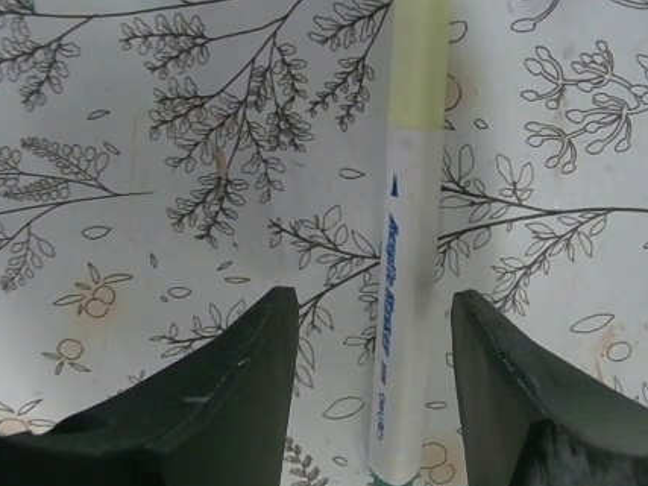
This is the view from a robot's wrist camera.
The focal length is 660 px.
The gap between the jaw tips and the yellow-capped pen near [398, 234] is about 1.8 centimeters.
